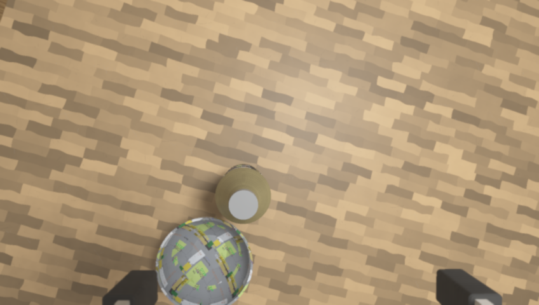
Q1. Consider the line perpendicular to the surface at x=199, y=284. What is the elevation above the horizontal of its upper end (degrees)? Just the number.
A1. 43

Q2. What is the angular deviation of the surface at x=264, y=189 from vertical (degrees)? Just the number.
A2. 28

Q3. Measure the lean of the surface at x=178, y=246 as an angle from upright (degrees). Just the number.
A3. 42

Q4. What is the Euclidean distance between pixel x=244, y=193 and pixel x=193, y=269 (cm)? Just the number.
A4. 26.0

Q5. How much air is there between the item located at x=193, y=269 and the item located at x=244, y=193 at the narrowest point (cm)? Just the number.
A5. 2.2

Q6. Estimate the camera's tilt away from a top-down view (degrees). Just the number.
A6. 5

